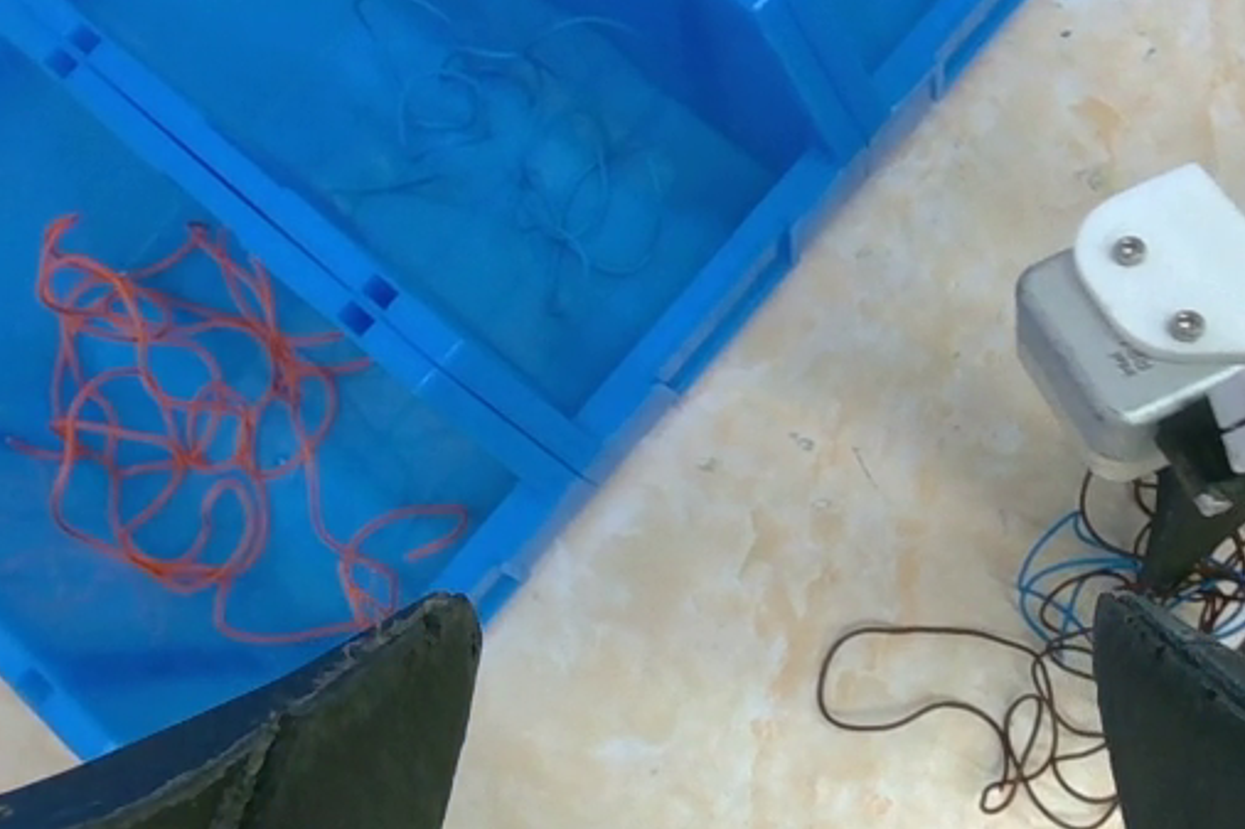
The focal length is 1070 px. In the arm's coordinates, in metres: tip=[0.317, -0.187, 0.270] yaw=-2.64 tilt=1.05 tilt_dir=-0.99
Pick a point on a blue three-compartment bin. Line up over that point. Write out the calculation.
Blue three-compartment bin: at (520, 109)
Going straight down, the gripper lands at: (872, 657)
Error right in the image ≈ -0.142 m
Error up in the image ≈ 0.222 m
Image right, in the arm's axes = (cos(yaw), sin(yaw)) = (cos(-2.64), sin(-2.64)) = (-0.877, -0.481)
Image up, in the arm's axes = (-sin(yaw), cos(yaw)) = (0.481, -0.877)
Move = error right × image right + error up × image up = -0.142 × (-0.877, -0.481) + 0.222 × (0.481, -0.877) = (0.231, -0.126) m
Target = tip + move = (0.317, -0.187) + (0.231, -0.126) = (0.548, -0.313) m
Distance to move = √(0.231² + (-0.126)²) = 0.263 m
Lined up to begin with (within 0.02 m)? 0.263 ≥ 0.02, so no
